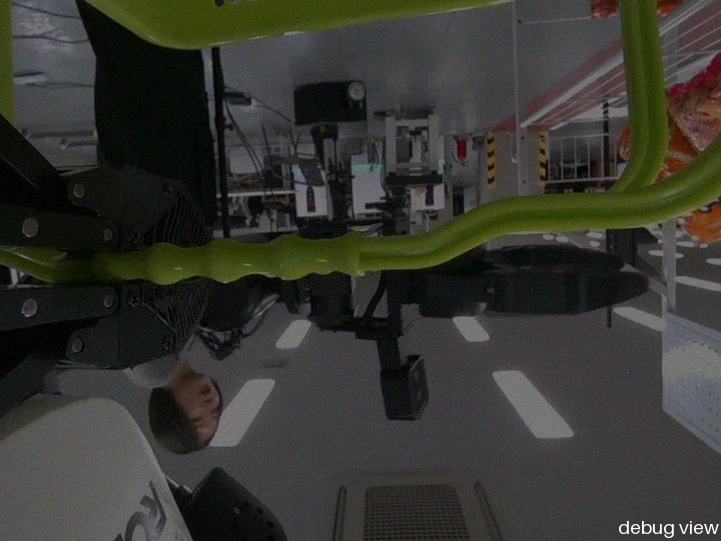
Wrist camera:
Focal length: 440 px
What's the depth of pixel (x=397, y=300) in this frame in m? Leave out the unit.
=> 0.364
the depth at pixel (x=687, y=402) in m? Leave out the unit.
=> 0.737
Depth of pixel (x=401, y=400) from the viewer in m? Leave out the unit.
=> 0.375
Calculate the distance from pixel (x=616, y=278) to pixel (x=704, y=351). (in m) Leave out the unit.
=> 0.574
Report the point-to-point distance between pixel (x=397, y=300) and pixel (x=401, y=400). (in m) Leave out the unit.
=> 0.087
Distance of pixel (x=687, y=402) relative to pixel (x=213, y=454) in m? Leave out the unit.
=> 2.812
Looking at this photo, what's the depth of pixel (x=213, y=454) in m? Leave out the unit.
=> 2.885
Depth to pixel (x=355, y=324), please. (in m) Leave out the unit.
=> 0.392
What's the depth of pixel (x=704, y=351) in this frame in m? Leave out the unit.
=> 0.689
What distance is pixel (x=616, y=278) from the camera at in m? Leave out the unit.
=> 0.278
